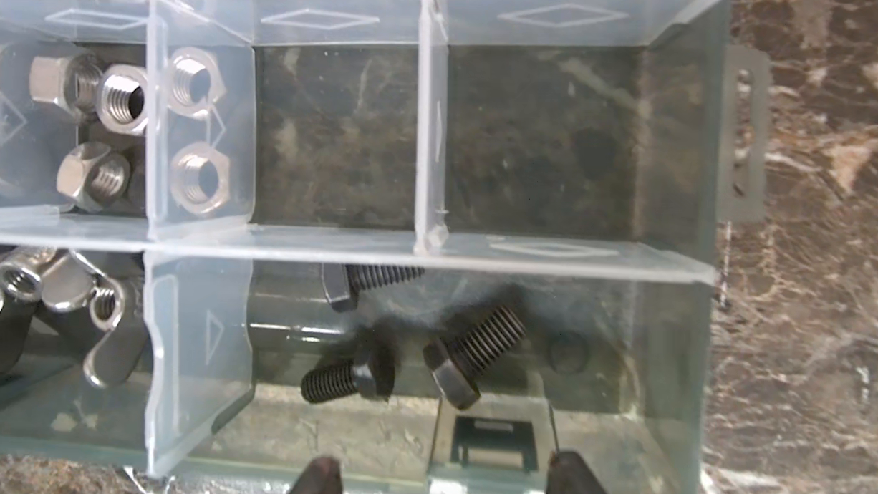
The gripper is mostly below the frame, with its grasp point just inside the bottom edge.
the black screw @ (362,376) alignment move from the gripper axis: left 0.029 m; down 0.034 m
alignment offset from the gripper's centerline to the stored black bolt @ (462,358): right 0.005 m; down 0.028 m
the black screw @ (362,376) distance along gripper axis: 0.061 m
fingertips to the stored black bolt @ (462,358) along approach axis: 0.063 m
